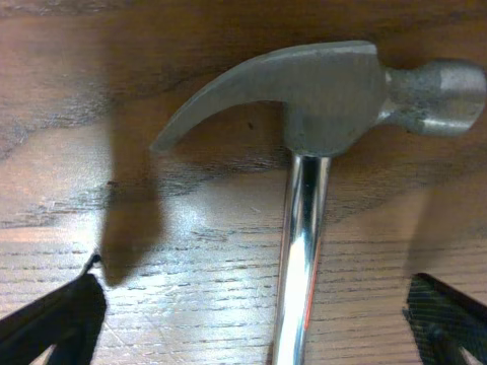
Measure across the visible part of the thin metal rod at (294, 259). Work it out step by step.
Real size ≈ 1.0 cm
Edge pixels: (281, 258), (317, 263)
Apparent size = √((317 − 281)² + (263 − 258)²) = 36 px
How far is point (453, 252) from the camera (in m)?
0.097
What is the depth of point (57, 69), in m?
0.077
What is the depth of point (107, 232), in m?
0.095
